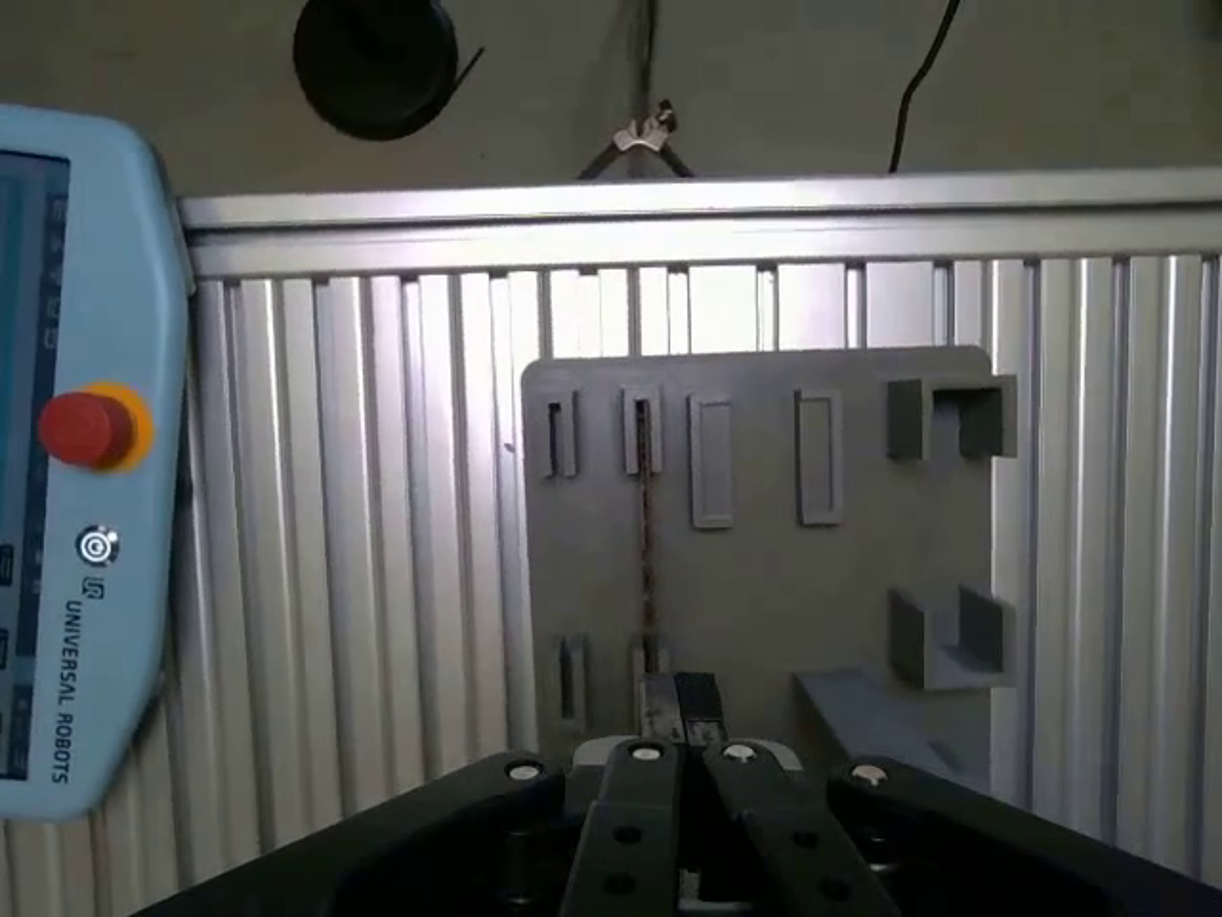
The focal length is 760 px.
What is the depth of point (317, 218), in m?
0.329
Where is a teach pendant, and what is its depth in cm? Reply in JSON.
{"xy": [77, 478], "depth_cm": 30.5}
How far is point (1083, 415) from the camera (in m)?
0.338
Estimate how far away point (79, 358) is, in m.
0.303
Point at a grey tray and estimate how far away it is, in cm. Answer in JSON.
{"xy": [764, 572], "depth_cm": 33.6}
